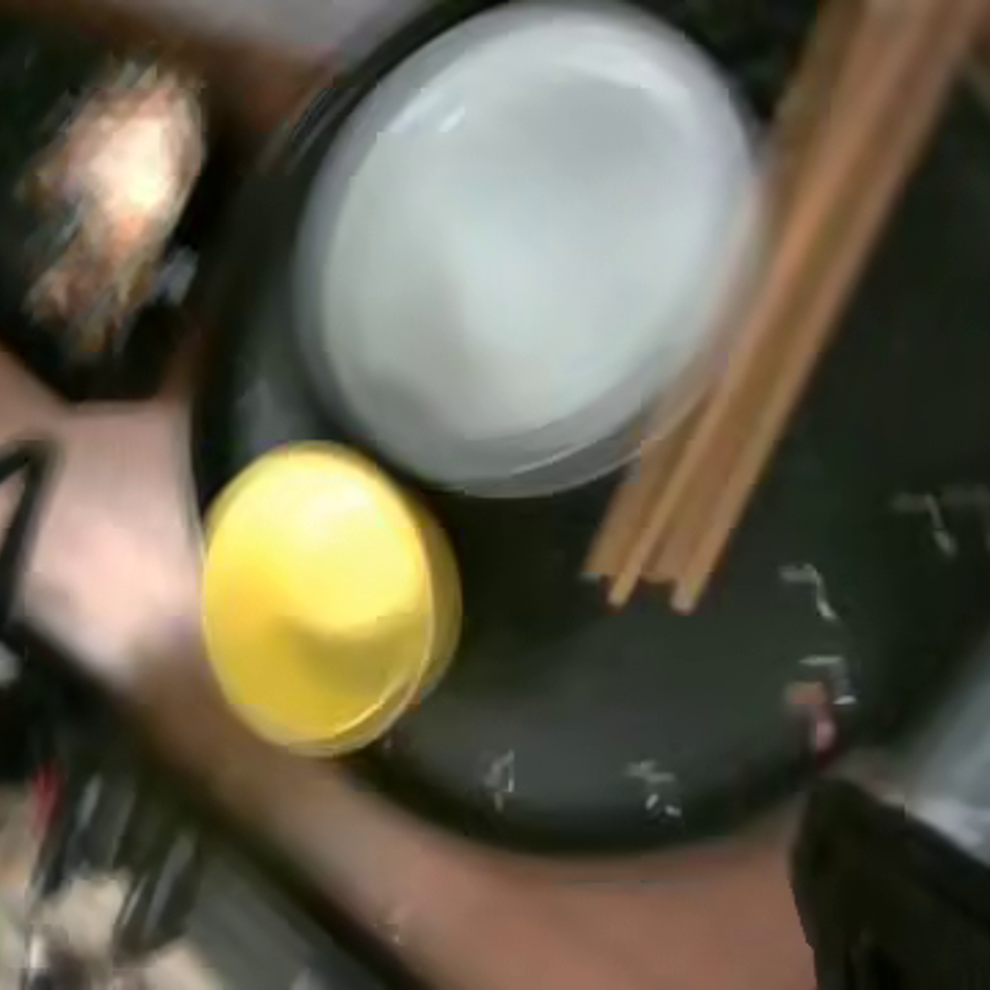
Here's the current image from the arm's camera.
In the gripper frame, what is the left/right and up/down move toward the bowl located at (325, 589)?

Left: 2.2 centimetres, then down: 14.5 centimetres

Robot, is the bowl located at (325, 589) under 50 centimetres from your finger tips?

Yes

